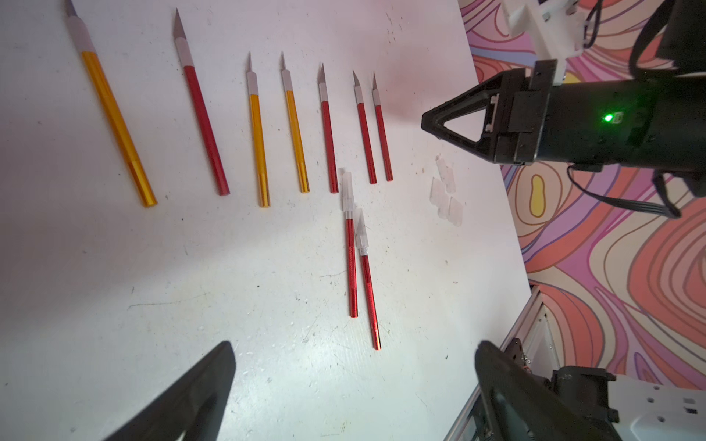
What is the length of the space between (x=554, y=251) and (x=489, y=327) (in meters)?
0.298

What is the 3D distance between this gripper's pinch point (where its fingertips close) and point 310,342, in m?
0.141

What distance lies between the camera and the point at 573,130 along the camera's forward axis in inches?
7.59

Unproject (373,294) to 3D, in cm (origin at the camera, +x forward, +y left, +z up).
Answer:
(27.4, -2.2, -8.1)

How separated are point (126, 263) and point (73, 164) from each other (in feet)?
0.199

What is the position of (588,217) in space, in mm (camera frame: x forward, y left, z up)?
(524, -500, -1)

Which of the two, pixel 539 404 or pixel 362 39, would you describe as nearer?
pixel 539 404

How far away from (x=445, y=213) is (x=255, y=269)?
0.300 m

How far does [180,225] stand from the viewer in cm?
17.2

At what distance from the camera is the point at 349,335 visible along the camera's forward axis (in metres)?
0.246

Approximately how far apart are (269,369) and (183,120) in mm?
189

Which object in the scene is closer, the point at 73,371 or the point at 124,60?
the point at 73,371

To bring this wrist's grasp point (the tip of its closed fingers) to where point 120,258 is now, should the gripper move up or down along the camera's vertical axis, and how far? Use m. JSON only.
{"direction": "up", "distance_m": 0.026}

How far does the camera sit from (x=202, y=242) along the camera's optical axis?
17.8cm

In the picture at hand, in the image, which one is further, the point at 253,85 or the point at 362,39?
the point at 362,39

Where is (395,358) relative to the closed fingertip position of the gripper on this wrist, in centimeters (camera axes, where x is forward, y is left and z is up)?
(18.5, -4.7, -10.0)

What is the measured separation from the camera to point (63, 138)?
14.2 centimetres

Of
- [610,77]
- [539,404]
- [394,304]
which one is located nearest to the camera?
[539,404]

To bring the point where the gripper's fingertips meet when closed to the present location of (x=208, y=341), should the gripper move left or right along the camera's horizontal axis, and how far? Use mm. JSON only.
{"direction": "left", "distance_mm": 102}

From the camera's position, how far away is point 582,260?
54.7 cm

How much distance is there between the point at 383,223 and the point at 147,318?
228mm

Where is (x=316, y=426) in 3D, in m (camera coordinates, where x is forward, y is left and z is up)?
(0.211, 0.033, -0.168)

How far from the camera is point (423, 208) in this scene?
35.8 cm

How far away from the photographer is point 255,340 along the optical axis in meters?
0.191

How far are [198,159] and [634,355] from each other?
33.15 inches

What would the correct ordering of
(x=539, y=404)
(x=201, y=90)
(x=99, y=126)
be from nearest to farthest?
(x=539, y=404) → (x=99, y=126) → (x=201, y=90)

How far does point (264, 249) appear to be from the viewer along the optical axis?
0.206 metres
